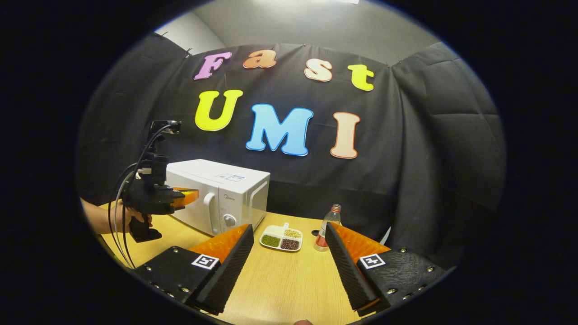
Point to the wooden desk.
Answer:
(289, 279)

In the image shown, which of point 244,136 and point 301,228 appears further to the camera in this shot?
point 244,136

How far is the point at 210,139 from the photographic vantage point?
79.0 centimetres

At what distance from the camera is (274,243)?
1.440 ft

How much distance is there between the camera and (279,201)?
0.78 meters

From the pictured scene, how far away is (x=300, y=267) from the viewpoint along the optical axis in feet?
1.08

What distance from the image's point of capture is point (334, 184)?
736 millimetres

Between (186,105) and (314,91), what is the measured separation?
886 millimetres

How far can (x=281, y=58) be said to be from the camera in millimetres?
735

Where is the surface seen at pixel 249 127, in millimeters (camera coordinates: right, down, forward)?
(-227, -244, 772)

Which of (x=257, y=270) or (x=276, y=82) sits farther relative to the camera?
(x=276, y=82)

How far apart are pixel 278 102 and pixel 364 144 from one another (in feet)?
1.78

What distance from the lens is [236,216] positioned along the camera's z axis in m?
0.36

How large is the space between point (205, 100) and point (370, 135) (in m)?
1.06

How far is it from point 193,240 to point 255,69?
1104 mm

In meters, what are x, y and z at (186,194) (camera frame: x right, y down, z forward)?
(-0.242, 0.075, 0.270)

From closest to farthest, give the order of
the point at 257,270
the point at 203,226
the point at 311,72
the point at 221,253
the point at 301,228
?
the point at 221,253
the point at 257,270
the point at 203,226
the point at 301,228
the point at 311,72

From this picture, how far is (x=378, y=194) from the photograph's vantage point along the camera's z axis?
692 millimetres

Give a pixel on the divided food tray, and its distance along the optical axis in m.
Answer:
(282, 239), 0.468 m
